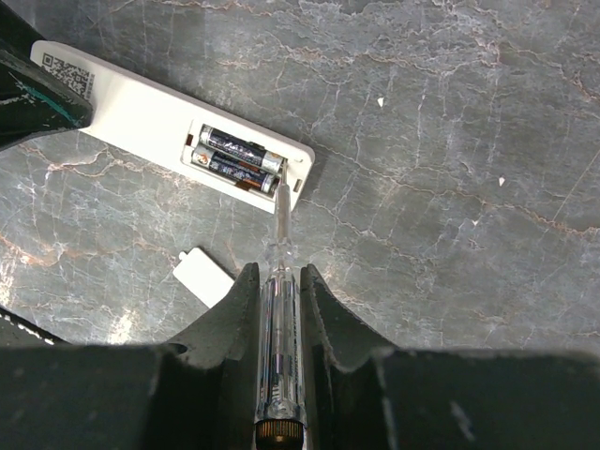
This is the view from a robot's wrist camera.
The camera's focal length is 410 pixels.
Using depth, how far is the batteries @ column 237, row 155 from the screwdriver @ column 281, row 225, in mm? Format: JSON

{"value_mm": 56}

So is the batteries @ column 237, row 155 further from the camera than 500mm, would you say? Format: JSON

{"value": false}

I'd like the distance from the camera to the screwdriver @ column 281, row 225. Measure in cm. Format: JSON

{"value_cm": 16.1}

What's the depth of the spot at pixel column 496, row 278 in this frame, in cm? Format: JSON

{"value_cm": 21.9}

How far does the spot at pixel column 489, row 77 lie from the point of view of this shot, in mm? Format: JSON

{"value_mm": 193}

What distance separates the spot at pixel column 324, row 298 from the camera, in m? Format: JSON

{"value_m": 0.107}

